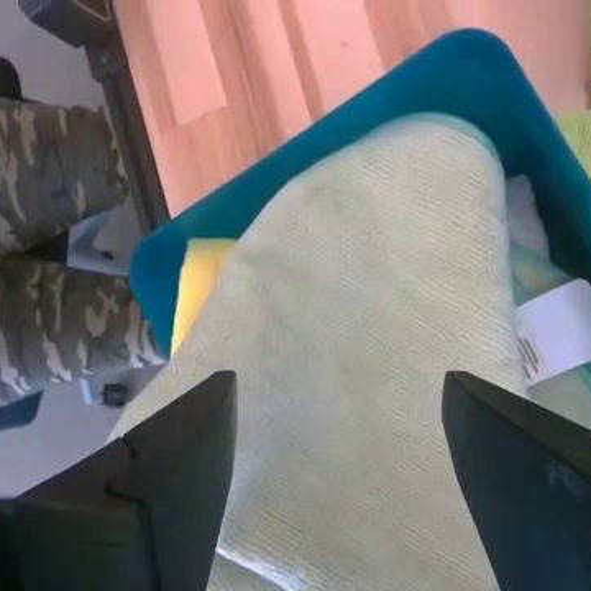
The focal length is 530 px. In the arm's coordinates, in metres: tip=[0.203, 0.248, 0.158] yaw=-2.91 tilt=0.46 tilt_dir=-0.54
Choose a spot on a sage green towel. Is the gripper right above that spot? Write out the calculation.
Sage green towel: at (370, 329)
Spot straight below the gripper: (407, 335)
Error right in the picture ~ -0.014 m
Error up in the picture ~ 0.002 m
Picture right, in the arm's axes = (cos(yaw), sin(yaw)) = (cos(-2.91), sin(-2.91)) = (-0.973, -0.230)
Picture up, in the arm's axes = (-sin(yaw), cos(yaw)) = (0.230, -0.973)
Move = error right * picture right + error up * picture up = -0.014 * (-0.973, -0.230) + 0.002 * (0.230, -0.973) = (0.014, 0.001) m
New position = tip + move = (0.203, 0.248) + (0.014, 0.001) = (0.217, 0.249) m
Length of the move = sqrt(0.014**2 + 0.001**2) = 0.014 m
Lined up (within 0.02 m)? 0.014 < 0.02, so yes
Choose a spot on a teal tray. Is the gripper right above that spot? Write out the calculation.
Teal tray: at (452, 74)
Spot straight below the gripper: (407, 335)
Error right in the picture ~ 0.014 m
Error up in the picture ~ 0.106 m
Picture right, in the arm's axes = (cos(yaw), sin(yaw)) = (cos(-2.91), sin(-2.91)) = (-0.973, -0.230)
Picture up, in the arm's axes = (-sin(yaw), cos(yaw)) = (0.230, -0.973)
Move = error right * picture right + error up * picture up = 0.014 * (-0.973, -0.230) + 0.106 * (0.230, -0.973) = (0.011, -0.106) m
New position = tip + move = (0.203, 0.248) + (0.011, -0.106) = (0.214, 0.142) m
Length of the move = sqrt(0.011**2 + (-0.106)**2) = 0.107 m
Lined up (within 0.02 m)? 0.107 >= 0.02, so no
